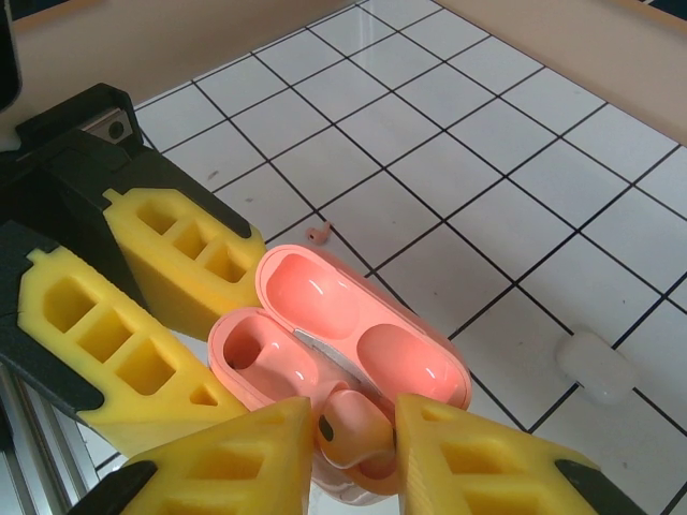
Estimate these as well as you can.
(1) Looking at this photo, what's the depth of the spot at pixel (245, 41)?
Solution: 65.3 centimeters.
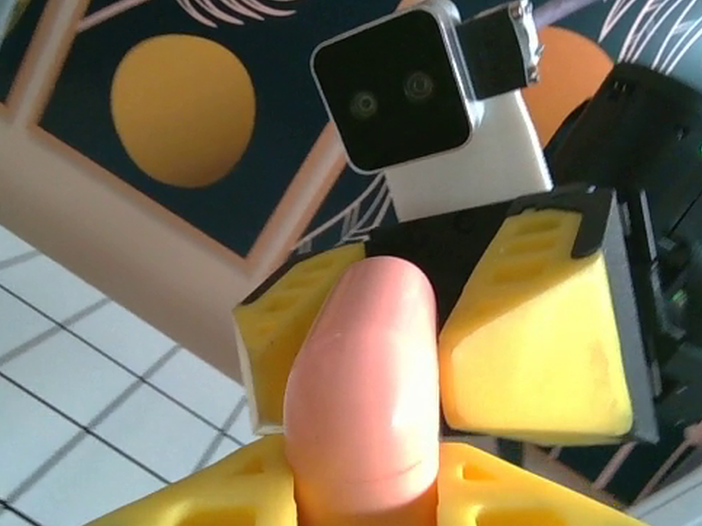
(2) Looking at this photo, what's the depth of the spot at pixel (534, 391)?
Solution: 9.9 centimeters.
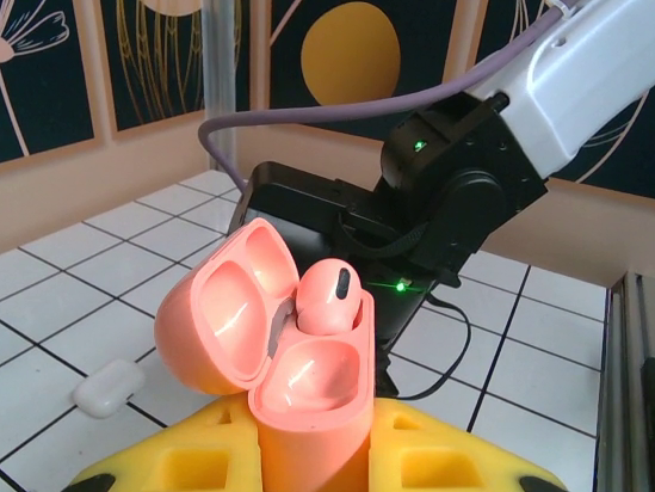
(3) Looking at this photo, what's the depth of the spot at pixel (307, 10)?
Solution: 77.1 centimeters.
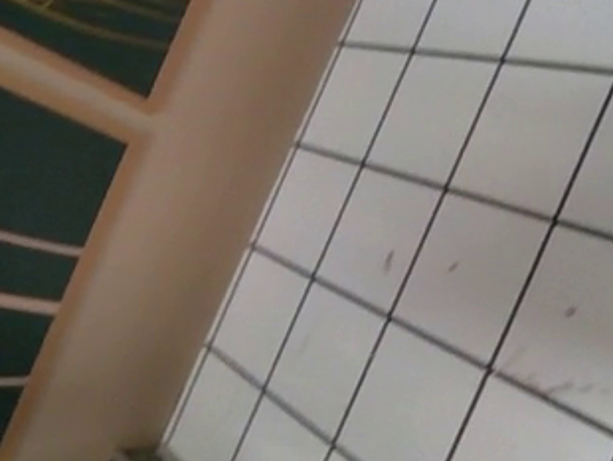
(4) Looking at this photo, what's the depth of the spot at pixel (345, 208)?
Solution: 63.5 centimeters.
